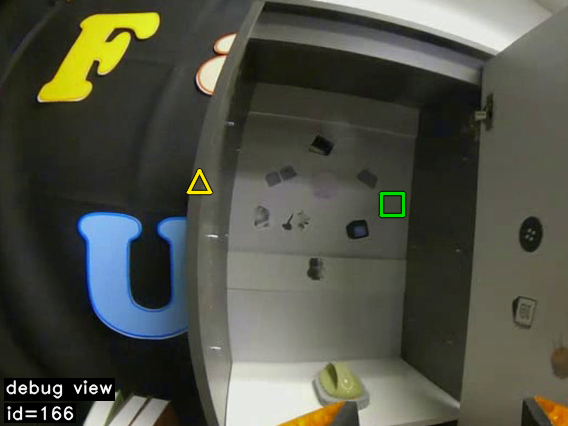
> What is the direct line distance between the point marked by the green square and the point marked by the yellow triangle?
451 millimeters
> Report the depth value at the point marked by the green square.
693 millimeters
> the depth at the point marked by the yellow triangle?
372 millimeters
